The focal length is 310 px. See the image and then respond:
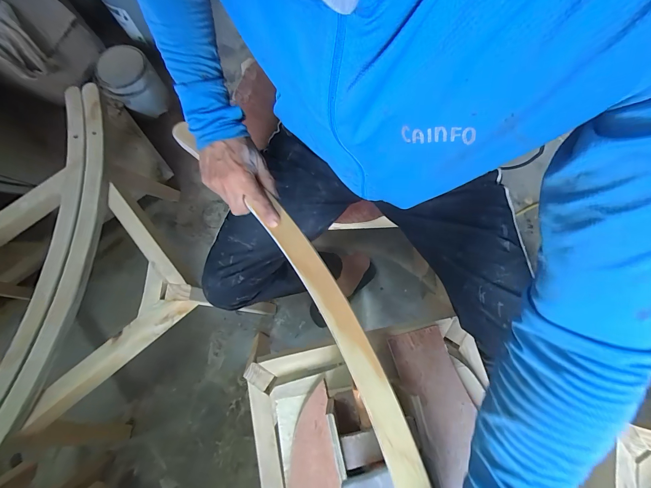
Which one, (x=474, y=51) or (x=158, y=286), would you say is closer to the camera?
(x=474, y=51)

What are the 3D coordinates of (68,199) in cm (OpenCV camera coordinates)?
(-55.7, -9.6, 66.4)

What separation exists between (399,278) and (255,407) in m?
0.609

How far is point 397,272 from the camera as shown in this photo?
1.008 m

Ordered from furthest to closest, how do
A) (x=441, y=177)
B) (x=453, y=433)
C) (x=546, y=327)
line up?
(x=453, y=433) → (x=441, y=177) → (x=546, y=327)

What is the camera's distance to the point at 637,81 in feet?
0.456

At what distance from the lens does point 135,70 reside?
3.666 feet

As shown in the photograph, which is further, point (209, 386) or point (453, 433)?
point (209, 386)

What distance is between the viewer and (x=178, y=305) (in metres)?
0.624

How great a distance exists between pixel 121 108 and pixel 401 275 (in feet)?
3.918

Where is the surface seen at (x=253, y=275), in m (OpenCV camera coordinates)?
(-0.136, 0.060, 0.578)

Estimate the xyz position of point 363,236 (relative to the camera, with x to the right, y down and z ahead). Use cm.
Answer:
(12.7, -2.4, 102.4)

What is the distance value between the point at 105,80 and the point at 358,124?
127.2 centimetres

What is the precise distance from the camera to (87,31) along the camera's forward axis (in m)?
1.125

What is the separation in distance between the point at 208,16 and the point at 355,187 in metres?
0.306

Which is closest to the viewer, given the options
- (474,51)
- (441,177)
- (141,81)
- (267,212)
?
(474,51)

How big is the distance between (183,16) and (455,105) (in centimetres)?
38.8

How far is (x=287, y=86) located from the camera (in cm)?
30.5

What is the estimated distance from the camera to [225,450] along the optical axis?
34.68 inches

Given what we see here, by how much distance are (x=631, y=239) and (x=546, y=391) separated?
136 millimetres

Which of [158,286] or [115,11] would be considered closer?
[158,286]

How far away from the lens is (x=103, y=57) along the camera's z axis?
113.1 cm

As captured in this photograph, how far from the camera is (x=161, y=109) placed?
4.102 ft
